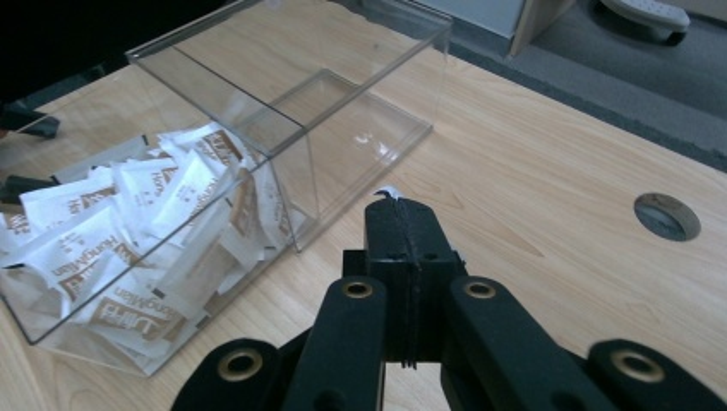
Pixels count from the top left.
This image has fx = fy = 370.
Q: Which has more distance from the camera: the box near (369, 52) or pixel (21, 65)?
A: Pixel (21, 65), by depth.
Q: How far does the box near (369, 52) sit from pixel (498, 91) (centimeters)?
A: Estimated: 14.9 cm.
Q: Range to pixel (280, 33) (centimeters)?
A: That's 35.7 cm.
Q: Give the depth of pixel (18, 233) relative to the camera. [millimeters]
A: The depth is 233 mm.
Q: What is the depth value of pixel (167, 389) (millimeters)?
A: Roughly 236 mm.
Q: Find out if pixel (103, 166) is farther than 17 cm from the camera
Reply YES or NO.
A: YES.
